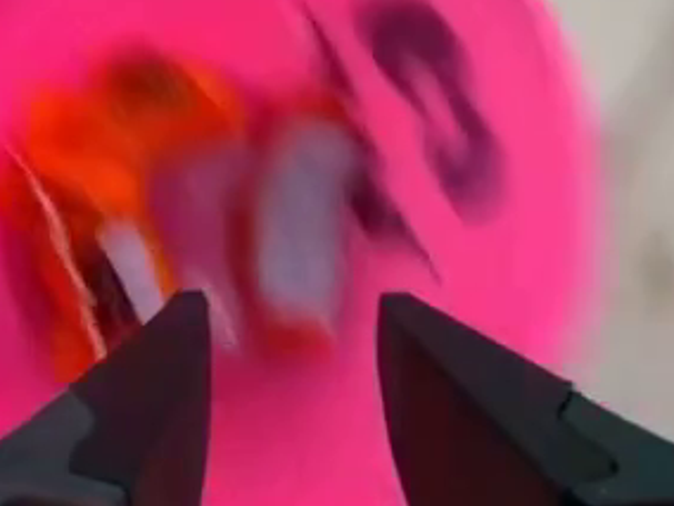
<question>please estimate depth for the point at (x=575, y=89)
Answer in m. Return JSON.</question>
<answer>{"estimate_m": 0.158}</answer>
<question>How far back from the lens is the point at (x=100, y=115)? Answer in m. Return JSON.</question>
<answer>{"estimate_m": 0.194}</answer>
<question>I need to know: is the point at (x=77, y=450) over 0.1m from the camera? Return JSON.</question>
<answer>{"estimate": false}</answer>
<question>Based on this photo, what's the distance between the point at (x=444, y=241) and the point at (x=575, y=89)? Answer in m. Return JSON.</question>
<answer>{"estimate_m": 0.052}</answer>
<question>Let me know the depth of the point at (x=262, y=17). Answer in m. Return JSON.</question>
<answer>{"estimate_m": 0.204}</answer>
